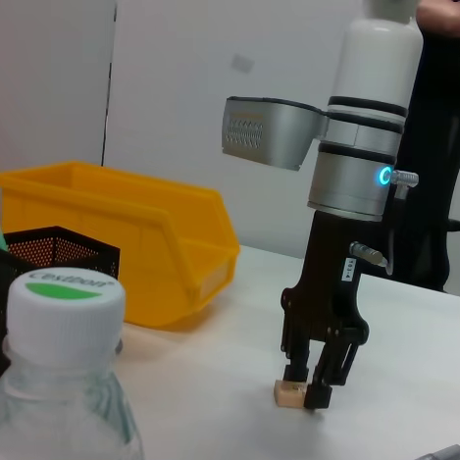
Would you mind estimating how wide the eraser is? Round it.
2 cm.
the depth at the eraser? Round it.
46 cm.
